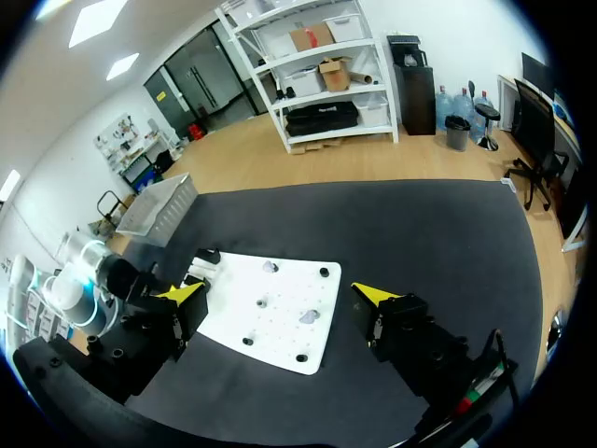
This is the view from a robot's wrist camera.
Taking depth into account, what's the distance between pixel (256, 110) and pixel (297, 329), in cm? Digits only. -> 412.3
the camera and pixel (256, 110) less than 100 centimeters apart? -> No
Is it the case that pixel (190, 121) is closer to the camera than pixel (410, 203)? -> No
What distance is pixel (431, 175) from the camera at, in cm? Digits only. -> 119.6
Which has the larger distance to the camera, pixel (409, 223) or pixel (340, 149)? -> pixel (340, 149)
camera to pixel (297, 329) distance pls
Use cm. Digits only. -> 22.8
